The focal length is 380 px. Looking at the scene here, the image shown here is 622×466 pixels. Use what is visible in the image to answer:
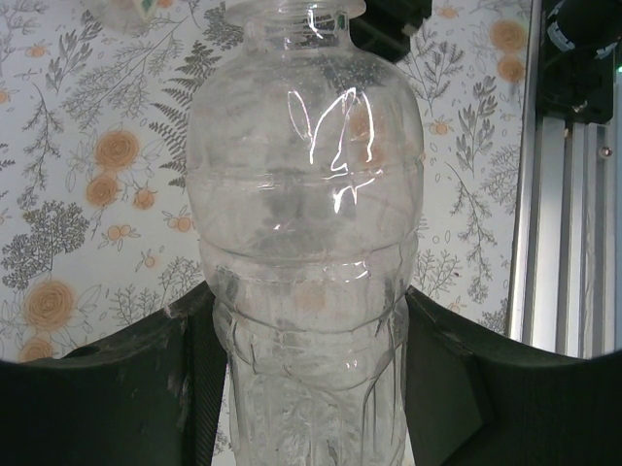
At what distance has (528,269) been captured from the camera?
333 millimetres

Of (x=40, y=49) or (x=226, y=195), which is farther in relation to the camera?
(x=40, y=49)

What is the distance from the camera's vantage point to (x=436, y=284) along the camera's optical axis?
32.7cm

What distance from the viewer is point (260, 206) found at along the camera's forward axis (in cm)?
8.2

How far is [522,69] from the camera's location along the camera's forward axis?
0.39 meters

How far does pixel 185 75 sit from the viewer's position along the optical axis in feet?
1.22

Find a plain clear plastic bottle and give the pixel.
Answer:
[306, 193]

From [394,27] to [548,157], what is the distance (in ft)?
0.73

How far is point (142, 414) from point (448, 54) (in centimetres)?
42.1

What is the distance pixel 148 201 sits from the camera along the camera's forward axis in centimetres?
33.9

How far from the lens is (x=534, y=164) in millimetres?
359

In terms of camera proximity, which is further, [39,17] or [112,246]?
[39,17]

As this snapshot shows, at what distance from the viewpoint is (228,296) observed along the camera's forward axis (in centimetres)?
9.2

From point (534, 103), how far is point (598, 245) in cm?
14.9

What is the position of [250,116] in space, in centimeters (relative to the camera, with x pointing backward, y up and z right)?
(-8.1, 2.5, -1.2)

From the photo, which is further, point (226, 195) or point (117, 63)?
point (117, 63)

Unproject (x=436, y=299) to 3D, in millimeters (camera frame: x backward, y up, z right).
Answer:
(-324, -56, 110)

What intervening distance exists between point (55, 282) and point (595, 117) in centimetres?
51.6
